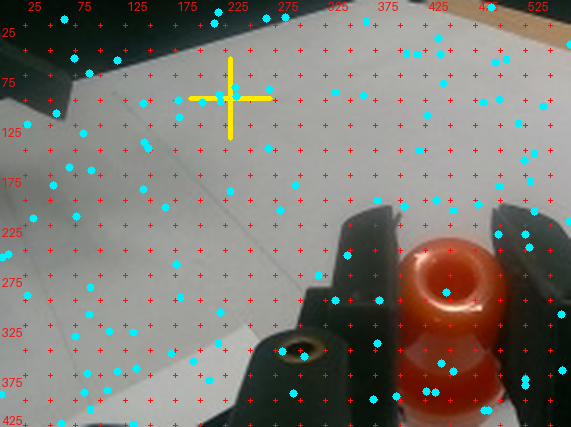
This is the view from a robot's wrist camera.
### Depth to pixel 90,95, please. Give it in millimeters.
484

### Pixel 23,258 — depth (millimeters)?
321

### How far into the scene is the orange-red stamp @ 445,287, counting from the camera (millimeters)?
90

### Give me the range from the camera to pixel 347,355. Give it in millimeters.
69

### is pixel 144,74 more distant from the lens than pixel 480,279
Yes

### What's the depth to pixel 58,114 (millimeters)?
316

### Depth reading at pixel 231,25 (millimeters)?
728

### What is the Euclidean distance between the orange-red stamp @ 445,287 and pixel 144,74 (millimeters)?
453

